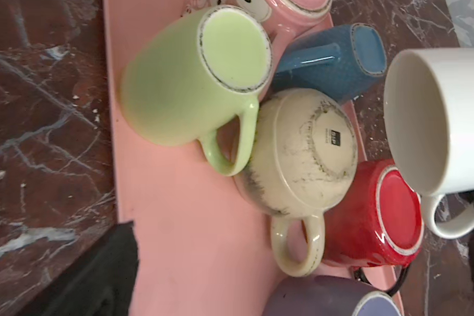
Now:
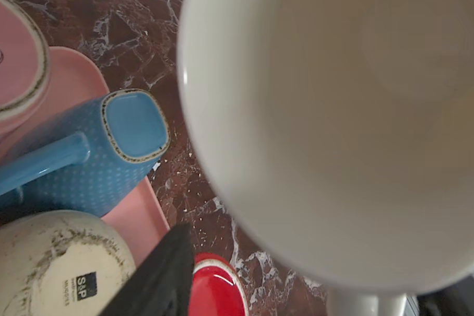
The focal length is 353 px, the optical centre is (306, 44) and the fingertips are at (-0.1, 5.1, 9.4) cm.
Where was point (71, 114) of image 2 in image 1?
[328, 32]
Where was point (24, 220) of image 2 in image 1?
[299, 89]
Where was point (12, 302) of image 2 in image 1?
[303, 125]
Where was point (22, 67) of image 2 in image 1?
out of view
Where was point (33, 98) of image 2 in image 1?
[324, 11]
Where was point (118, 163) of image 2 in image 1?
[356, 71]
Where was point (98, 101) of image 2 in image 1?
[349, 26]
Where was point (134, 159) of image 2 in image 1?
[367, 71]
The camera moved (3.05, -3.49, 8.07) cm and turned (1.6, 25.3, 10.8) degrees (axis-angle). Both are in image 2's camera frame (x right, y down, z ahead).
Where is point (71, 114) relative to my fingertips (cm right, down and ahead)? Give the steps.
Same point in image 1: (328, 32)
Lens distortion: small
Corrected for the turn = (328, 32) rotated by (-1.6, -25.3, -10.8) degrees = (164, 53)
Parallax in x = 164 - 71 = 93 px
Pixels from centre = 164 - 306 = -142 px
Depth = (focal length · move right - pixels from centre · move ahead) / parallax = (353 · 3.05 - (-142) · 8.07) / 93 = (1076.65 - (-1145.94)) / 93 = 2222.59 / 93 = 23.9 cm
Right of the camera ≈ -15.9 cm
Down from the camera ≈ 4.5 cm
From the fingertips = (right, down, depth) - fingertips = (-15.9, 4.5, 23.9) - (-0.1, 5.1, 9.4) = (-15.8, -0.6, 14.5) cm
Is that point where the fingertips would close? no
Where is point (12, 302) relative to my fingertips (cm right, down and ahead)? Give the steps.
Same point in image 1: (303, 125)
Lens distortion: small
Corrected for the turn = (303, 125) rotated by (-1.6, -25.3, -10.8) degrees = (155, 159)
Parallax in x = 155 - 12 = 143 px
Pixels from centre = 155 - 306 = -151 px
Depth = (focal length · move right - pixels from centre · move ahead) / parallax = (353 · 3.05 - (-151) · 8.07) / 143 = (1076.65 - (-1218.57)) / 143 = 2295.22 / 143 = 16.1 cm
Right of the camera ≈ -13.5 cm
Down from the camera ≈ 11.1 cm
From the fingertips = (right, down, depth) - fingertips = (-13.5, 11.1, 16.1) - (-0.1, 5.1, 9.4) = (-13.4, 6.0, 6.7) cm
Is that point where the fingertips would close? no
